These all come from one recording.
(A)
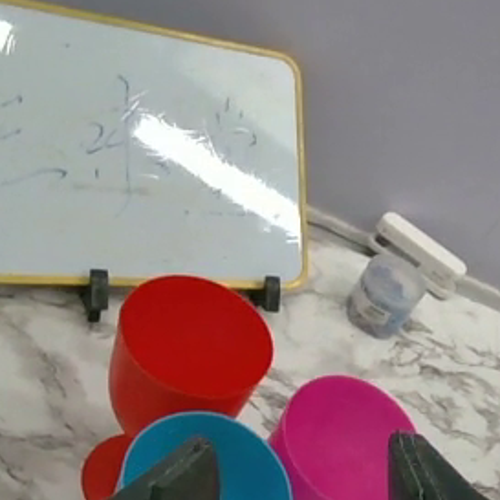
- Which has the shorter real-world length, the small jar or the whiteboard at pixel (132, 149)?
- the small jar
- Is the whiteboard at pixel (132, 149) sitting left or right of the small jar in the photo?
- left
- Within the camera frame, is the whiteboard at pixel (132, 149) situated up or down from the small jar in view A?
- up
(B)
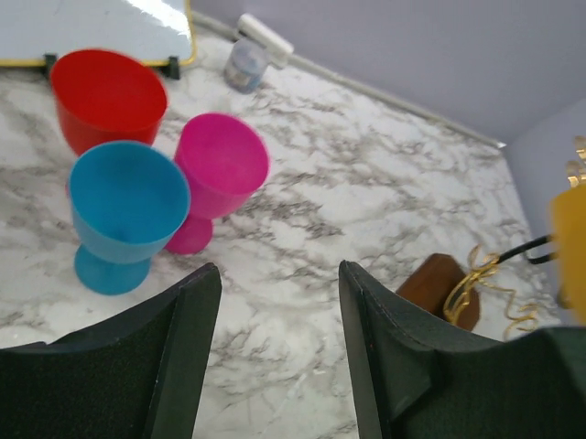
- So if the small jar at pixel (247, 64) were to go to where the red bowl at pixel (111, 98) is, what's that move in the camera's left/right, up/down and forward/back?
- left 8.9 cm, down 13.1 cm, back 22.8 cm
